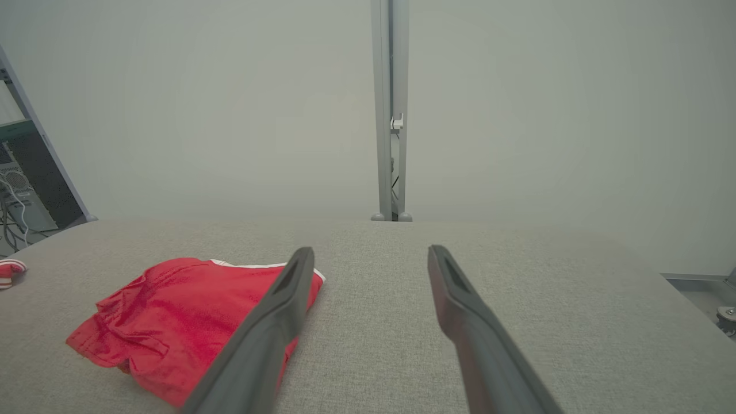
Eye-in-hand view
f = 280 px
**Question:** distance from camera to the garment at (184, 311), in centimetres?
**Answer:** 24.5 cm

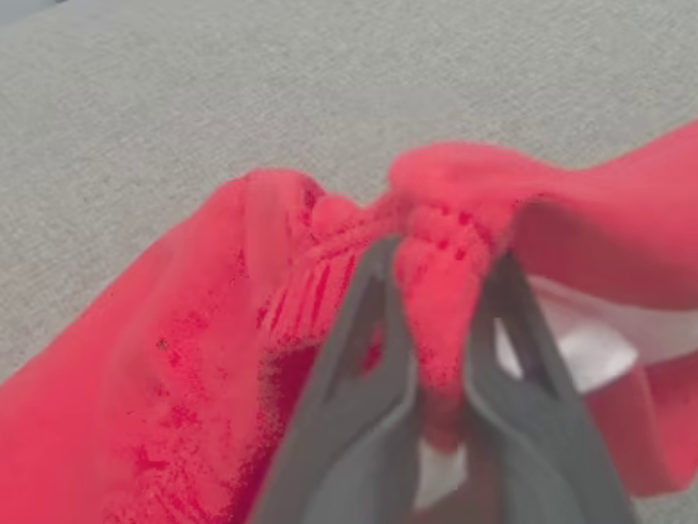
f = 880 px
**Question:** distance from camera to point (533, 96), in centimetres?
**Answer:** 40.2 cm

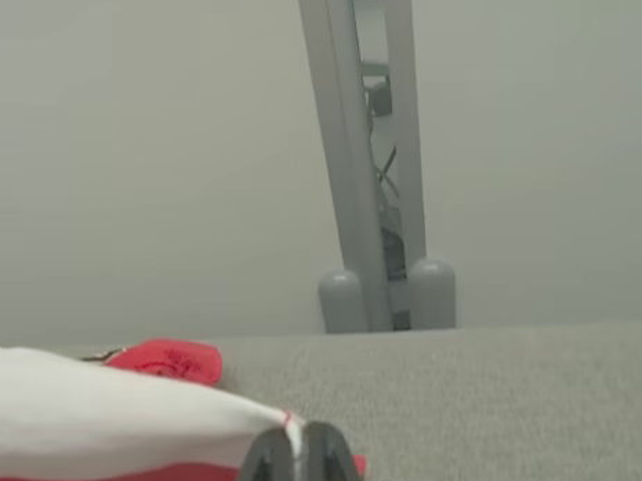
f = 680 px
**Question:** distance from camera to the grey upright column at (333, 113), in centimetres?
**Answer:** 54.0 cm

